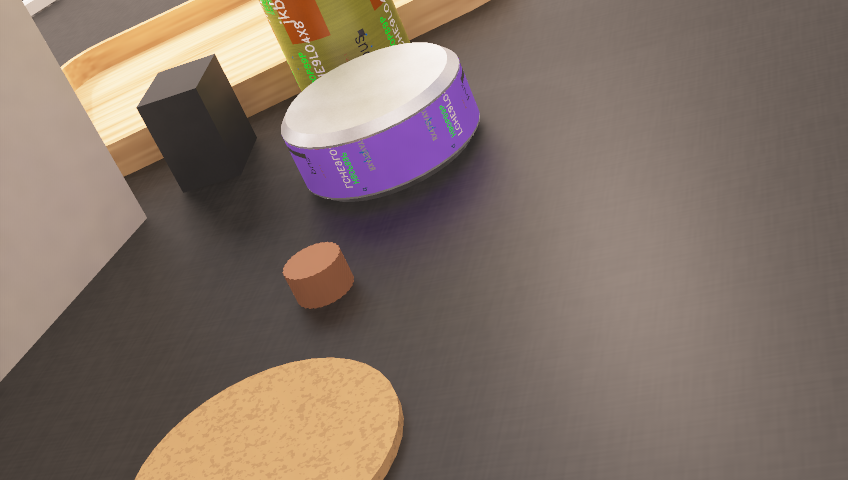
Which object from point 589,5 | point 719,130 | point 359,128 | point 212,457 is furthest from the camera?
point 589,5

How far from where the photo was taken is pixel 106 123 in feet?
2.425

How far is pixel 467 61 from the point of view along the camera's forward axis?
2.037ft

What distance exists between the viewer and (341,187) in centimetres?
53.0

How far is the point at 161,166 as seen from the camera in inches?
25.87

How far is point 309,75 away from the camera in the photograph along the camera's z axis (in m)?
0.612

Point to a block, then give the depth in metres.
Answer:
[198, 123], 0.595 metres

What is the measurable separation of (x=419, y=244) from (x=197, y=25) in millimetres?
409

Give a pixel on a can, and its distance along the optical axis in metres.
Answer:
(381,122), 0.513 metres

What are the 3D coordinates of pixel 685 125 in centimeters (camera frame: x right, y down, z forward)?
(10.2, -4.5, 48.6)

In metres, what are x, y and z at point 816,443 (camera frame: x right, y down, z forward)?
(0.102, 0.053, 0.323)

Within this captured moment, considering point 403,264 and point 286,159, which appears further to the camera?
point 286,159

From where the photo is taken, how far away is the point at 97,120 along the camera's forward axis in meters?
0.750

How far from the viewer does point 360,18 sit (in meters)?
0.596

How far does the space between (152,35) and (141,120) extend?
13.2 centimetres

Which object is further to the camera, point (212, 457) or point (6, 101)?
point (6, 101)

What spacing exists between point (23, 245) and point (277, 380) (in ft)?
0.547

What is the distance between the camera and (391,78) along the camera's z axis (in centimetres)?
54.4
